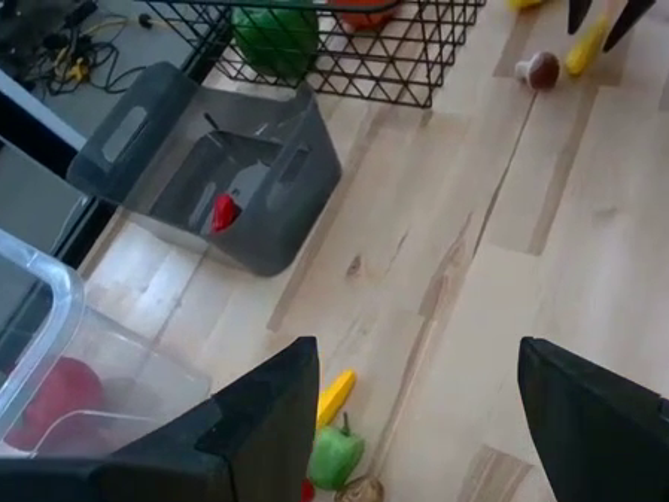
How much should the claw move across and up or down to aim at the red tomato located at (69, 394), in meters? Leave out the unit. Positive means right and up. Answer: [-0.171, -0.090]
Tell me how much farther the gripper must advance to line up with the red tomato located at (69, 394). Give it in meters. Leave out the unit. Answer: 0.116
